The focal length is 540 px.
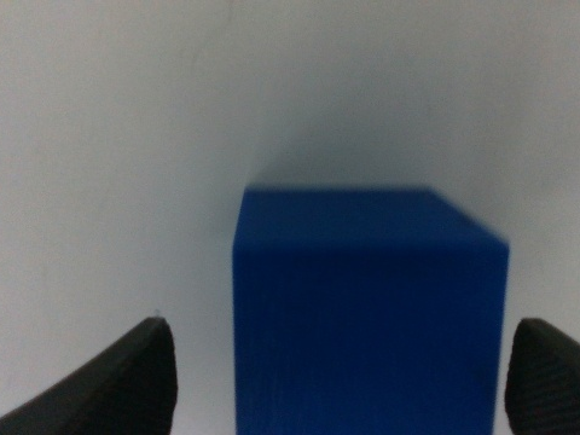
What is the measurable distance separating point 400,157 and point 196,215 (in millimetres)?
57

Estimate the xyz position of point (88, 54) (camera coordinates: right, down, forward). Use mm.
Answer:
(-50, -41, 139)

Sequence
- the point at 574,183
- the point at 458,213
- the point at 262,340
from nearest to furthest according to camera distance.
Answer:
the point at 262,340 → the point at 458,213 → the point at 574,183

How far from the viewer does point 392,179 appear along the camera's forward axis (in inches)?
5.73

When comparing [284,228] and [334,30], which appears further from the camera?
[334,30]

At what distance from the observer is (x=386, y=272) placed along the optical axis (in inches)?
3.90

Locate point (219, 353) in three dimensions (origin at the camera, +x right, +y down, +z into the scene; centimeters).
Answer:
(-2.0, 3.9, 15.7)

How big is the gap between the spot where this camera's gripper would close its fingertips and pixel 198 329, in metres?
0.052

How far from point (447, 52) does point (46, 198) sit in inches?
4.40

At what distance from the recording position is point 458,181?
0.479ft

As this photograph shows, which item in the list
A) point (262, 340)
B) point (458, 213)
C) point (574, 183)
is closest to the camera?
point (262, 340)

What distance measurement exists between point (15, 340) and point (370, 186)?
107mm

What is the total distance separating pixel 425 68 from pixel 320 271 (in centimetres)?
7.2

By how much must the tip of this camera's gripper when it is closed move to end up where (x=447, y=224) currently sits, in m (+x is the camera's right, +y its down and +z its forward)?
(0.024, -0.031, 0.001)

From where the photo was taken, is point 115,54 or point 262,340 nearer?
point 262,340

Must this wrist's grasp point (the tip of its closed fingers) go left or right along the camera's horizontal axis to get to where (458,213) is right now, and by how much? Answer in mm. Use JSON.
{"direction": "right", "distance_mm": 29}

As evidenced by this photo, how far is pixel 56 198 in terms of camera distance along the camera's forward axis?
0.478 feet

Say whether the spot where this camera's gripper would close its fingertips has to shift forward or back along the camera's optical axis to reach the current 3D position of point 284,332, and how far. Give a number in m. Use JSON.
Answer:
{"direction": "back", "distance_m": 0.018}

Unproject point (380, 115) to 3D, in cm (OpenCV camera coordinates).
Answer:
(2.4, -2.7, 14.4)

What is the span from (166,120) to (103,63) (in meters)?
0.020

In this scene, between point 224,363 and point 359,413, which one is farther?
point 224,363

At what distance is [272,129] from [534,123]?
0.229 ft

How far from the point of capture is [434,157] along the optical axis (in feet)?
0.475

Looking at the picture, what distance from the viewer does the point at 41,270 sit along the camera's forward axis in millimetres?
149

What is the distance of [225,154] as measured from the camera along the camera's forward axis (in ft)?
0.475

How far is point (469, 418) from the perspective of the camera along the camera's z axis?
0.105 meters

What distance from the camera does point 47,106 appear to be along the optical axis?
141mm
